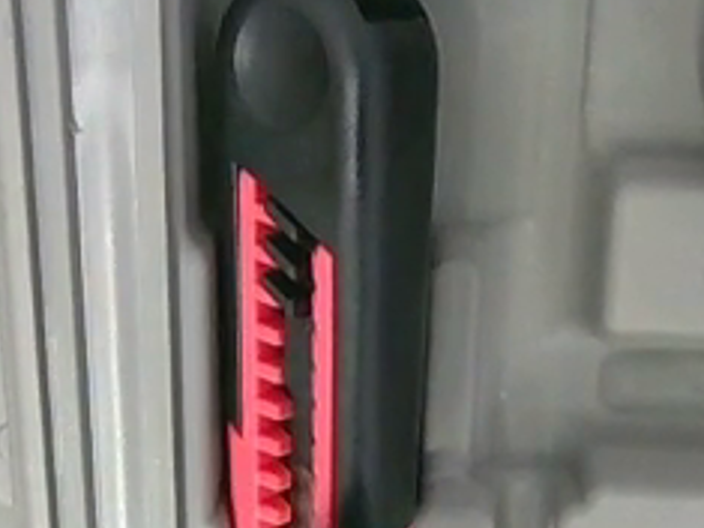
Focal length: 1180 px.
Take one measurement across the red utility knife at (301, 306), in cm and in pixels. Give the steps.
Actual size ≈ 2.6 cm
Opposite edges: (223, 306), (426, 306)
Size in the image = 426 - 223 = 203 px
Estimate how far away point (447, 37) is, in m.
0.147
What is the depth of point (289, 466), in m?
0.154
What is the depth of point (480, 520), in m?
0.159
